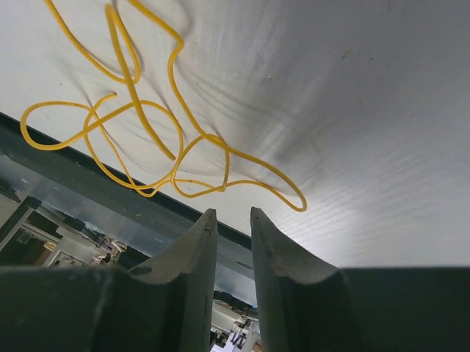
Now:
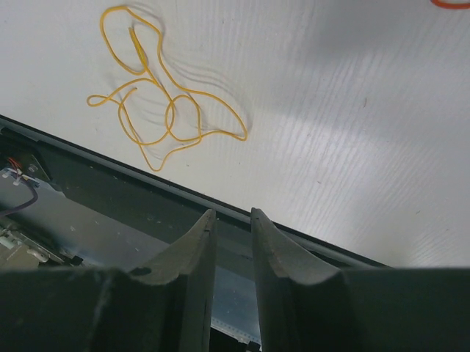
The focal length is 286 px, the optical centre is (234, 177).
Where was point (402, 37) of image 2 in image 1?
out of view
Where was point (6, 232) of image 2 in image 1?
out of view
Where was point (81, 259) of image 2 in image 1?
[40, 202]
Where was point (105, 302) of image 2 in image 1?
on the gripper
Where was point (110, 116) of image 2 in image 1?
[68, 110]
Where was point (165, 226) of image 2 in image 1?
[146, 218]
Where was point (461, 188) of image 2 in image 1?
out of view
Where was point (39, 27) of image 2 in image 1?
out of view
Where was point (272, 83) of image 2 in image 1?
[389, 169]
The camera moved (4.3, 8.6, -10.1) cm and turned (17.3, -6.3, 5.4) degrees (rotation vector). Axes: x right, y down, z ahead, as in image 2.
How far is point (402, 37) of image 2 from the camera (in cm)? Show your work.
Same point in image 1: out of view, so can't triangulate
Estimated depth ≈ 14.7 cm
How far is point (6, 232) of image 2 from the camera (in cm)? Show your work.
Same point in image 1: out of view, so can't triangulate
Estimated depth ≈ 81.2 cm
